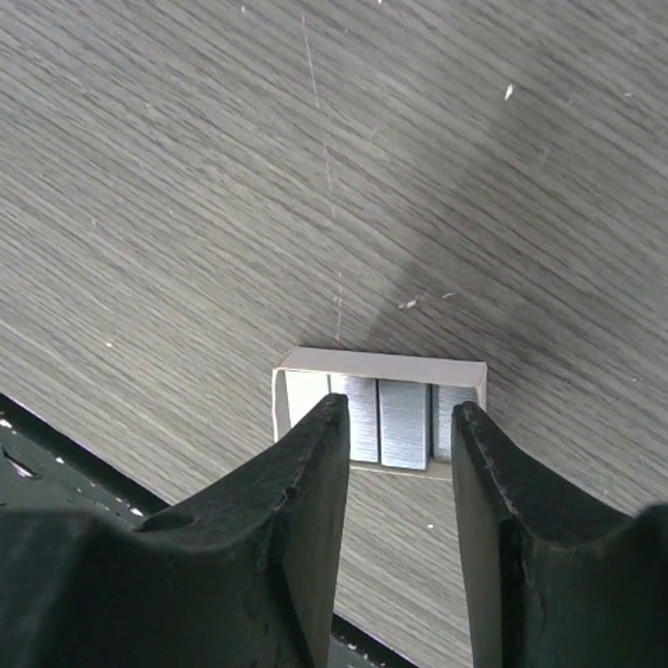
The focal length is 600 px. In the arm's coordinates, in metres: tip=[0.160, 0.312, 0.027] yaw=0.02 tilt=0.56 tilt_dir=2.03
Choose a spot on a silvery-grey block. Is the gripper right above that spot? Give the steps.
Silvery-grey block: at (402, 395)
Where the gripper would land: (404, 403)
Gap right in the picture ≈ 0.000 m
Gap up in the picture ≈ 0.002 m
Picture right, in the arm's axes = (cos(yaw), sin(yaw)) = (cos(0.02), sin(0.02)) = (1.000, 0.020)
Picture up, in the arm's axes = (-sin(yaw), cos(yaw)) = (-0.020, 1.000)
Move = gap right · picture right + gap up · picture up = 0.000 · (1.000, 0.020) + 0.002 · (-0.020, 1.000) = (0.000, 0.002) m
Target = tip + move = (0.160, 0.312) + (0.000, 0.002) = (0.160, 0.314) m
Length of the move = √(0.000² + 0.002²) = 0.002 m
Lined up (within 0.02 m)? 0.002 < 0.02, so yes
